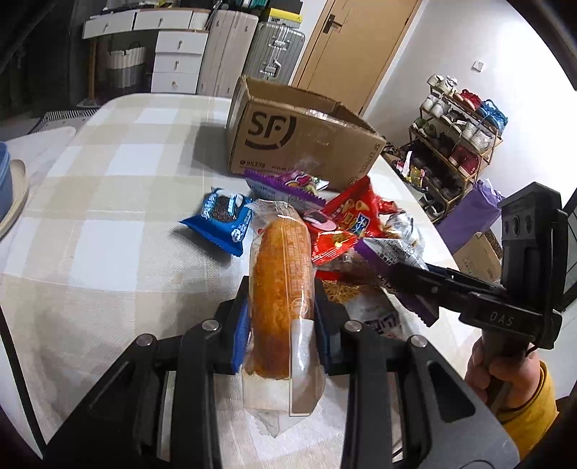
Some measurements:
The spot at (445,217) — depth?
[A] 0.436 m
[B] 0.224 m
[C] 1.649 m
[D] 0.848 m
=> [C] 1.649 m
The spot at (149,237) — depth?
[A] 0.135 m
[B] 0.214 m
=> [B] 0.214 m
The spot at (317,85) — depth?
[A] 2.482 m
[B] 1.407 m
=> [A] 2.482 m
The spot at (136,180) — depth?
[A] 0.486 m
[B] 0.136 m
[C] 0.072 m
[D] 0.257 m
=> [D] 0.257 m
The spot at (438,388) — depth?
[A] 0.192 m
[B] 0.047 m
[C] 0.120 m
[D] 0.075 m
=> [B] 0.047 m
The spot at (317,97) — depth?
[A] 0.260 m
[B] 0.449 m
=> [B] 0.449 m
